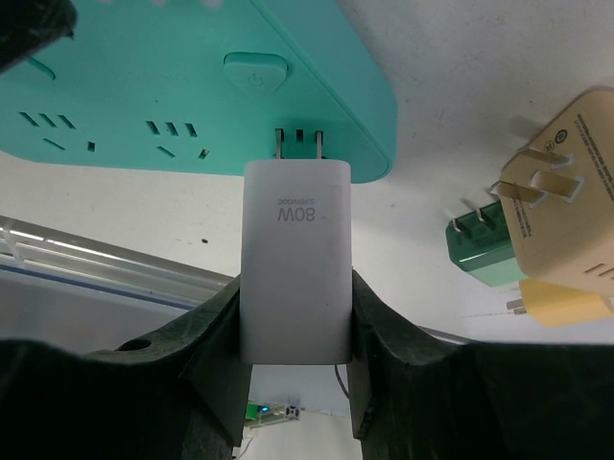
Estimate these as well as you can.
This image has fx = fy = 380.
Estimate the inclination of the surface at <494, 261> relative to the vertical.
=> about 87°
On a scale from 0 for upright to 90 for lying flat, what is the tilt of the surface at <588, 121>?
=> about 1°
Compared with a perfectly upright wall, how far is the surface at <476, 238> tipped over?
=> about 6°
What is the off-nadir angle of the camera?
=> about 56°
